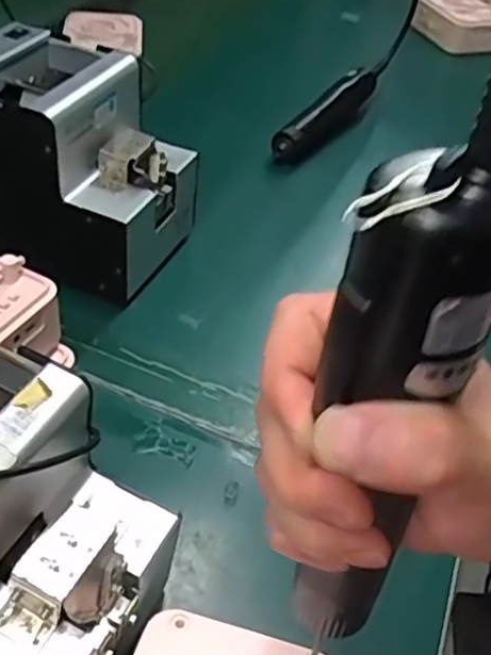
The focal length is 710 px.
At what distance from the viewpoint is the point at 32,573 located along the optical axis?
291 mm

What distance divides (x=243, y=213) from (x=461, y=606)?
0.51 metres

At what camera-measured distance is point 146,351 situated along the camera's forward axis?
0.54 metres

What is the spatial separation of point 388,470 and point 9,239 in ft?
1.52

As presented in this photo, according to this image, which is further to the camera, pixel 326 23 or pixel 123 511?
pixel 326 23

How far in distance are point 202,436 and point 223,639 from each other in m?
0.17

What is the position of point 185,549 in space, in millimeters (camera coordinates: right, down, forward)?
(-36, 135, 424)

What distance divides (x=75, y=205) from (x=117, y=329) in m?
0.10

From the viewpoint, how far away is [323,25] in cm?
113.9

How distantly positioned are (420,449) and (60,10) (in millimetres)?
1305

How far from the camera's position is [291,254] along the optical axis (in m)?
0.70

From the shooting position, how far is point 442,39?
107.9cm

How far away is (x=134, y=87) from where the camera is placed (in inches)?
22.88

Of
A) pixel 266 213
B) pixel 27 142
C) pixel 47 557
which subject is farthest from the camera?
pixel 266 213

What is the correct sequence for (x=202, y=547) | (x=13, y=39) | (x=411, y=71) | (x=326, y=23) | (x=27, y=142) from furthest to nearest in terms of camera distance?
(x=326, y=23)
(x=411, y=71)
(x=13, y=39)
(x=27, y=142)
(x=202, y=547)

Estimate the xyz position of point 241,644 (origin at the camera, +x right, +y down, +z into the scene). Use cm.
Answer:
(-0.2, 15.5, 33.7)

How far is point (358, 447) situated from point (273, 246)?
20.97 inches

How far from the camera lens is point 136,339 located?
0.55m

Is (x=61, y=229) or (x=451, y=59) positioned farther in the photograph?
(x=451, y=59)

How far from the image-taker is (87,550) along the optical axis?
30.3cm

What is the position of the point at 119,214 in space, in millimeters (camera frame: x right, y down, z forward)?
(-93, -83, 529)

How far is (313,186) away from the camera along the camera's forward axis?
2.567 ft
